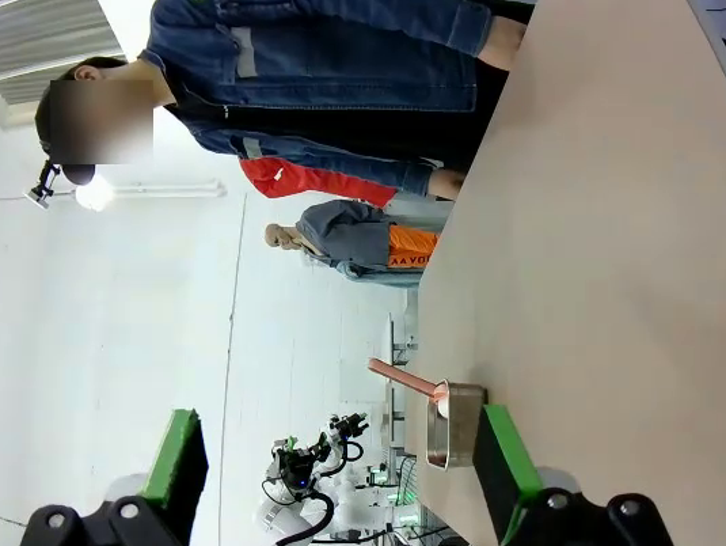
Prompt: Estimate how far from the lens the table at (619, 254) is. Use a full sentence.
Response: The camera depth at the table at (619, 254) is 0.32 m.

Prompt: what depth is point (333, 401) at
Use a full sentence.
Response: As far as I can tell, point (333, 401) is 4.93 m from the camera.

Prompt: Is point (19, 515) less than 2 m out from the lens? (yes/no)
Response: No.

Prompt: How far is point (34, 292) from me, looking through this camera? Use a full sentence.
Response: Along the camera's viewing axis, point (34, 292) is 4.67 m out.

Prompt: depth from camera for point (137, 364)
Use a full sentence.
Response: Looking through the camera, point (137, 364) is about 4.69 m away.

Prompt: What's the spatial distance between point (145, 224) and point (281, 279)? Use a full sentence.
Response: Point (281, 279) lies at a distance from point (145, 224) of about 1.71 m.

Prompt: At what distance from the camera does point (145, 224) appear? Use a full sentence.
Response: In this image, the depth of point (145, 224) is roughly 5.26 m.

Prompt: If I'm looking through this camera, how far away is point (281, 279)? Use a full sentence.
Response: The camera is separated from point (281, 279) by 5.33 m.

